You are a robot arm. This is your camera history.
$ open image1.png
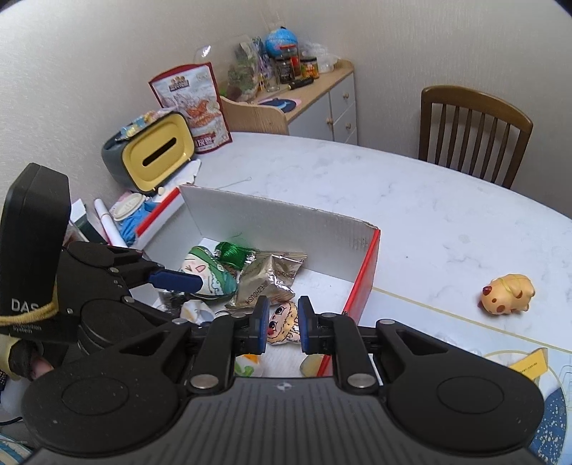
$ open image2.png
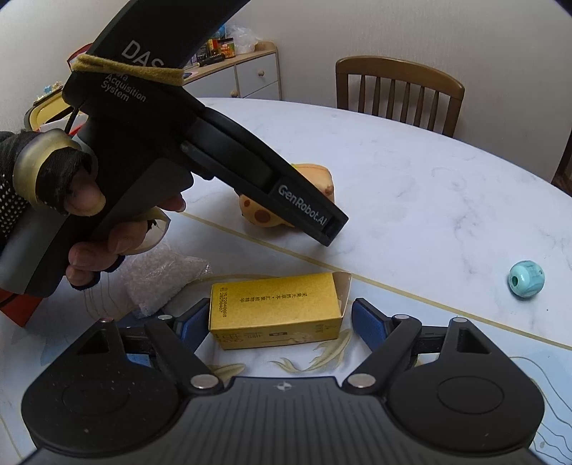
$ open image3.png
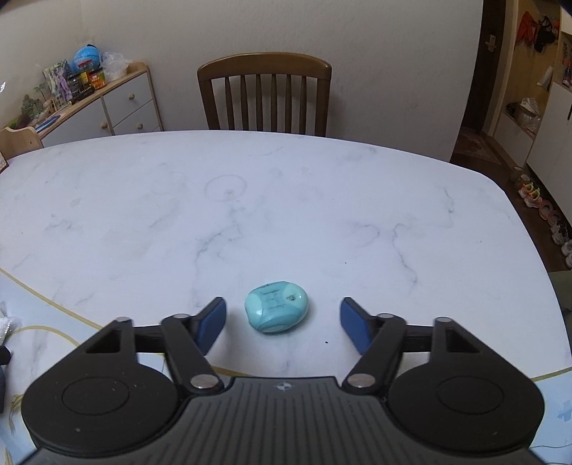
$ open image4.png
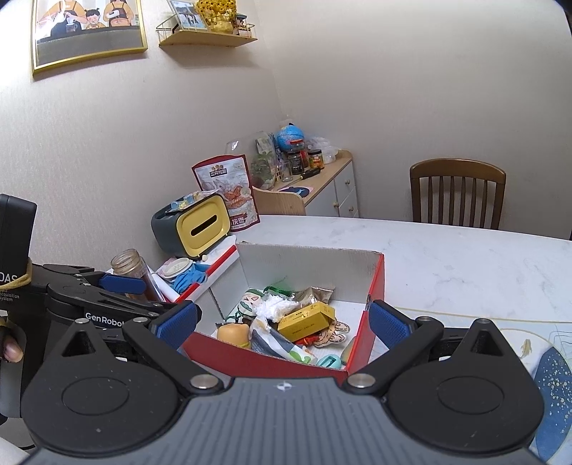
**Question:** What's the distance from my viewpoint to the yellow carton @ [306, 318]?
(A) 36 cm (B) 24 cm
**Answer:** (A) 36 cm

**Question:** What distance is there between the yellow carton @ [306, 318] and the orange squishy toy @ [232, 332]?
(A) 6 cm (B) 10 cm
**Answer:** (B) 10 cm

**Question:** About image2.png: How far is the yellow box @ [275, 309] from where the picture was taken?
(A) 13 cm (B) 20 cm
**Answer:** (A) 13 cm

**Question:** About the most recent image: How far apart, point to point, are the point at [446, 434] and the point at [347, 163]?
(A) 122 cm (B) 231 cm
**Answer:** (A) 122 cm

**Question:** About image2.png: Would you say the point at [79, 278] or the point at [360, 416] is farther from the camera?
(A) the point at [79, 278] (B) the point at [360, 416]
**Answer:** (A) the point at [79, 278]

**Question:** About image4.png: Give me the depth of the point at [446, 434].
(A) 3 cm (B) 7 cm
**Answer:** (A) 3 cm

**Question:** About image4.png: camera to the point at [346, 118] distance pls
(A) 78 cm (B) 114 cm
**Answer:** (B) 114 cm

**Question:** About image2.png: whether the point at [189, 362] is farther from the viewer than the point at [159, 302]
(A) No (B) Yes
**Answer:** (A) No

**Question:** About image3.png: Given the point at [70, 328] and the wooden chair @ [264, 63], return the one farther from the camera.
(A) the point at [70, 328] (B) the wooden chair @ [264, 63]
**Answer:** (B) the wooden chair @ [264, 63]

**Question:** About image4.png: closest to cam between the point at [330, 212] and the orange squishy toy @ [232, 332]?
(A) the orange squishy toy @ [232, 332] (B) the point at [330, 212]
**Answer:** (A) the orange squishy toy @ [232, 332]

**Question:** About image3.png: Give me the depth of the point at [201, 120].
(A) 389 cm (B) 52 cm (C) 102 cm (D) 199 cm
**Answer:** (C) 102 cm

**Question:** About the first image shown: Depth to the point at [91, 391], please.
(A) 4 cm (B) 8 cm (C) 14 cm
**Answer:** (A) 4 cm

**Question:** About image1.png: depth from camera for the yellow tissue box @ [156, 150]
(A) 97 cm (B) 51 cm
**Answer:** (B) 51 cm

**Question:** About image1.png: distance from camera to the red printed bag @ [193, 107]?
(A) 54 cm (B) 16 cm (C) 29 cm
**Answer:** (A) 54 cm

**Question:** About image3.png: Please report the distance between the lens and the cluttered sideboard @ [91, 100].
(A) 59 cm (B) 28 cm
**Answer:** (A) 59 cm

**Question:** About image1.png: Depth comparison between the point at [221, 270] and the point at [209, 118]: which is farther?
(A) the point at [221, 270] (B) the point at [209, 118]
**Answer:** (B) the point at [209, 118]

